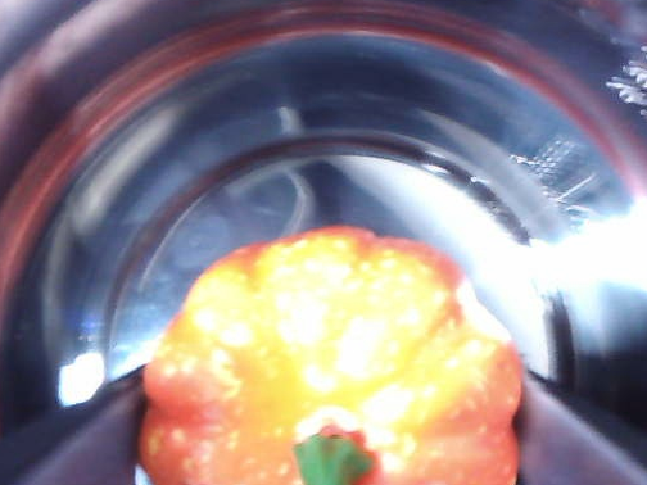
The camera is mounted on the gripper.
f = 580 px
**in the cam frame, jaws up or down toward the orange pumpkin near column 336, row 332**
up

